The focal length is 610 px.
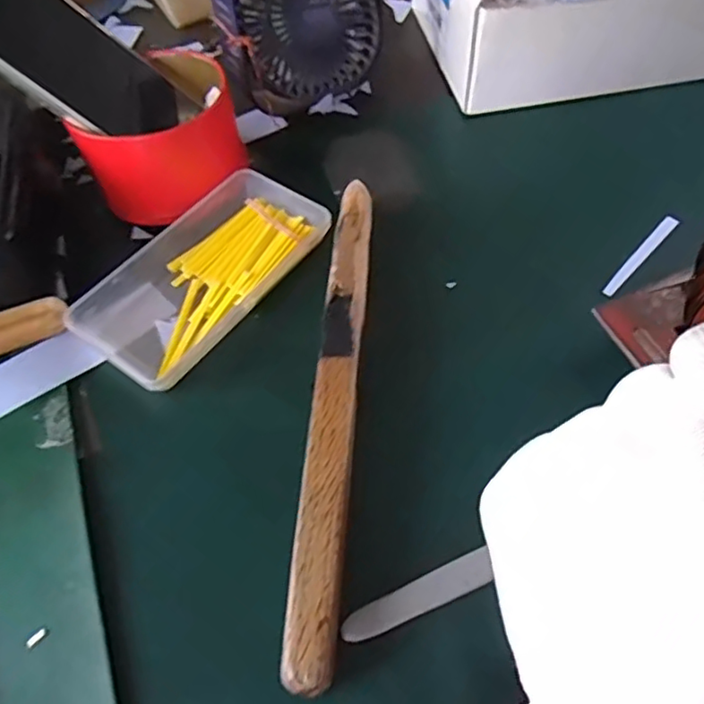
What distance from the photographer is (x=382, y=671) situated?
25.0 centimetres

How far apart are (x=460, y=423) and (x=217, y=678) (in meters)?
0.16

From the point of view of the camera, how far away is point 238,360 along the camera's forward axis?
0.34 meters

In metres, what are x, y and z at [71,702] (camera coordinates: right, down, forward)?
(-0.116, 0.144, 0.249)

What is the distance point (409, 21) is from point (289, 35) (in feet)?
0.53

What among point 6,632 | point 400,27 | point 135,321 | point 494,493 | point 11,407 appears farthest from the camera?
point 400,27

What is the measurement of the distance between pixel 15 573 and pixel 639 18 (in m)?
0.50

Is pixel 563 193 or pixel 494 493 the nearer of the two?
pixel 494 493

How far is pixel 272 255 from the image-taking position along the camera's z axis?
1.214ft

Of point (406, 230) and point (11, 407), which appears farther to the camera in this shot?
point (406, 230)

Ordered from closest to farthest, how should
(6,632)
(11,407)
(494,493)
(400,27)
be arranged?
(494,493), (6,632), (11,407), (400,27)

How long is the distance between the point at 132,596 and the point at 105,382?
0.12 m

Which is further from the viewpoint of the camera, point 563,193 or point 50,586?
point 563,193

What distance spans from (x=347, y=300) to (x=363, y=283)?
0.02 metres

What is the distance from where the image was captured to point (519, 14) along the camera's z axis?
389 millimetres

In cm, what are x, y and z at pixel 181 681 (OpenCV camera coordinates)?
(-7.0, 13.5, 24.9)

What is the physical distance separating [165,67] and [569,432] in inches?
14.82

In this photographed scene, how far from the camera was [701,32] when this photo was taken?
426 mm

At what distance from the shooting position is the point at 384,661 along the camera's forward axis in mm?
254

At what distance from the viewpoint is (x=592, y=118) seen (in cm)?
44.6

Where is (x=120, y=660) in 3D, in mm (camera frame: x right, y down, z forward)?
(-98, 130, 255)

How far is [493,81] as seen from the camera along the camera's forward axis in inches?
16.93

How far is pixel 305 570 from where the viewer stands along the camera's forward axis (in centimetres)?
25.4
